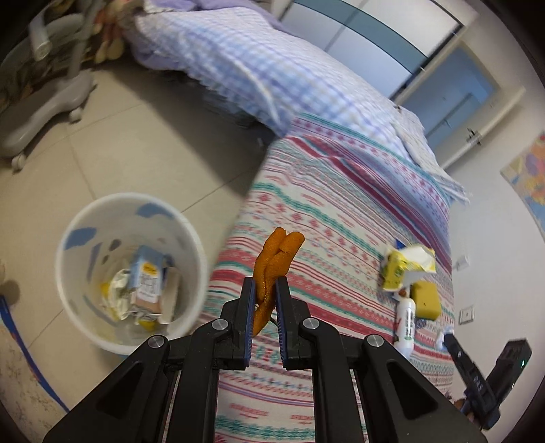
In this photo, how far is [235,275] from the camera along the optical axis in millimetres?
226

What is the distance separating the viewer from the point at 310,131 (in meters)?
0.455

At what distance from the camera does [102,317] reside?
21.0 cm

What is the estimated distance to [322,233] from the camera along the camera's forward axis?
30.3 cm

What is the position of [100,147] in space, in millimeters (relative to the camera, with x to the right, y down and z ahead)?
(-579, -284, 511)

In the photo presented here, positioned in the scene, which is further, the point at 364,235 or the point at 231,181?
the point at 231,181

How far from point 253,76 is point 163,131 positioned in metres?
0.418

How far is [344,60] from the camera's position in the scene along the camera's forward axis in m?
1.564

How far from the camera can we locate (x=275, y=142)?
394 mm

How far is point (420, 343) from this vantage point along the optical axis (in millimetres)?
303

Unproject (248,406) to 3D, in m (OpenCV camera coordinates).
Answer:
(-0.019, 0.175, 0.152)

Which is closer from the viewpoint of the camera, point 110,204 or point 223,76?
point 110,204

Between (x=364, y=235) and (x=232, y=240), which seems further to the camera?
(x=364, y=235)

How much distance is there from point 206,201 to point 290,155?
0.341 metres

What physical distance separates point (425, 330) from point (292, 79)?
69.1 cm

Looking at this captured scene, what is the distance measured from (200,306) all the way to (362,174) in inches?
15.40

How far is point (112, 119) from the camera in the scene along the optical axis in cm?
57.8

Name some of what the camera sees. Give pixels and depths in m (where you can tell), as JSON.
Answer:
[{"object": "white bottle", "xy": [405, 324], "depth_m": 0.266}, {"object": "small carton", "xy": [148, 283], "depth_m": 0.269}, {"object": "orange peel", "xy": [278, 259]}, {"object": "bin", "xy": [78, 296]}]
